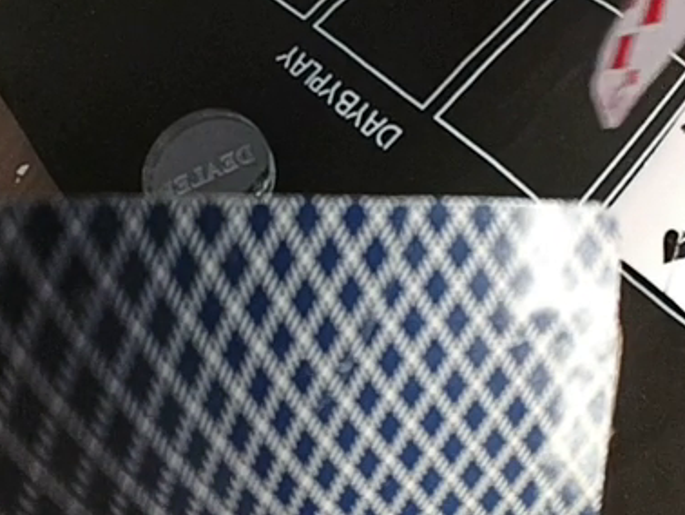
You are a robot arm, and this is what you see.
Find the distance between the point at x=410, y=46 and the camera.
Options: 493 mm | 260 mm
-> 260 mm
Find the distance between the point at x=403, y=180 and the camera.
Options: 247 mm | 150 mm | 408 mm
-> 247 mm
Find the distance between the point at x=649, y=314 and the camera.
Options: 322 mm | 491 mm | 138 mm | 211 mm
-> 211 mm
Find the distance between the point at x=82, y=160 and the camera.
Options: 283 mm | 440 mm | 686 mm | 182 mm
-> 283 mm
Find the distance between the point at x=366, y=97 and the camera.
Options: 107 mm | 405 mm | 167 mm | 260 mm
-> 260 mm
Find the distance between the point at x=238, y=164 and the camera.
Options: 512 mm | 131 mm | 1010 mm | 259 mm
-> 259 mm
